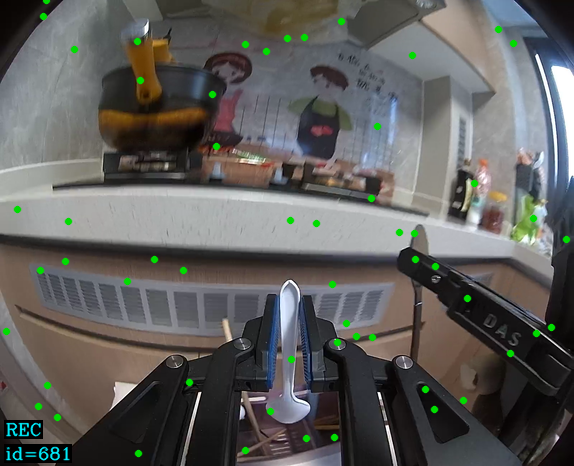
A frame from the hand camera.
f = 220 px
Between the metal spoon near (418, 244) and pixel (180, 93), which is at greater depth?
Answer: Farther: pixel (180, 93)
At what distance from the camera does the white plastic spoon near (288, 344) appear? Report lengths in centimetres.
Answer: The depth is 11.8 cm.
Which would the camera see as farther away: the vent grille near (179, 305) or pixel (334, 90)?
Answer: Pixel (334, 90), I'd say.
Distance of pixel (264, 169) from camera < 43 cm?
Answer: no
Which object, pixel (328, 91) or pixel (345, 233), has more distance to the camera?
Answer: Pixel (328, 91), I'd say.
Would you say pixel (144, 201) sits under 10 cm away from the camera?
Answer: no
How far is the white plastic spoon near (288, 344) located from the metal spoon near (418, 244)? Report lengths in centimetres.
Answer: About 11.8 cm apart.
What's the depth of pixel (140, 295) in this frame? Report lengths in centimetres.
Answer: Estimated at 22.2 cm.
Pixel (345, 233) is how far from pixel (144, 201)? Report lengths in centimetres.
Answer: 20.8 cm
